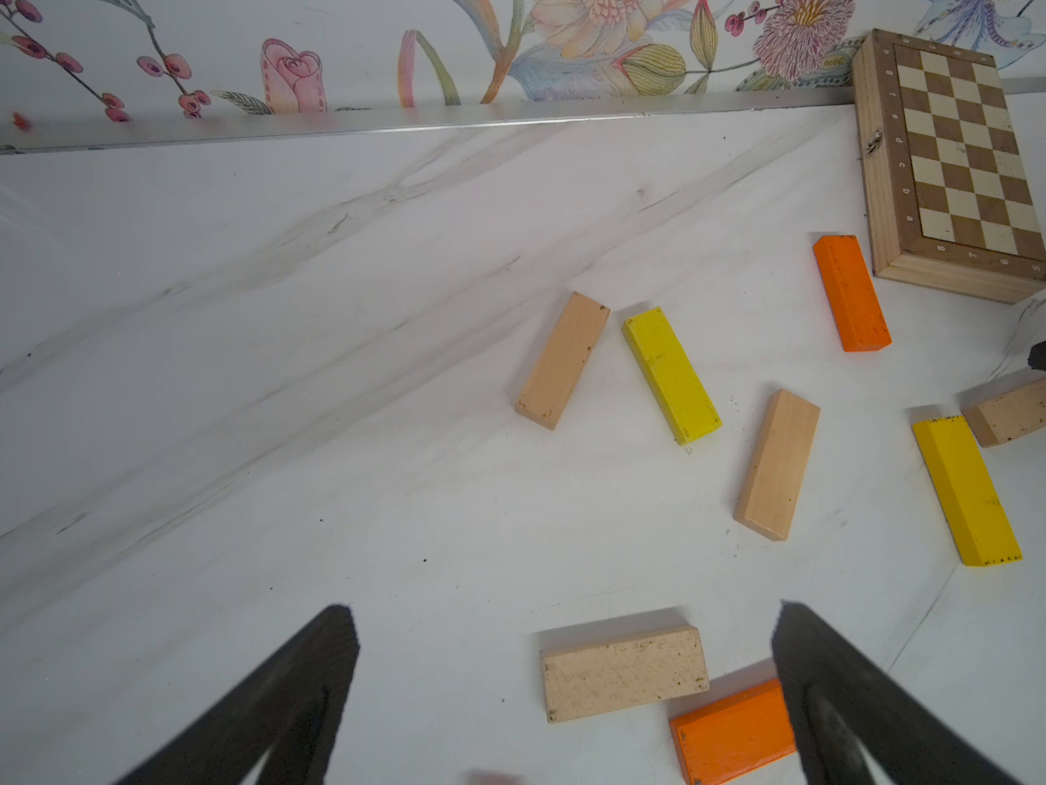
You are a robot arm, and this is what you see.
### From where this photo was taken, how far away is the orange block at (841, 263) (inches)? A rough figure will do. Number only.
13

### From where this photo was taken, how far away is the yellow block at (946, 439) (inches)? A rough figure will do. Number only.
12

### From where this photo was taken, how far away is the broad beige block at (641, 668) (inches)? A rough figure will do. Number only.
9

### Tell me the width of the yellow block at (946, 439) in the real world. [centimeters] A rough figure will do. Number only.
4

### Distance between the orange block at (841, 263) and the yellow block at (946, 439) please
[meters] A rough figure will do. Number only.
0.14

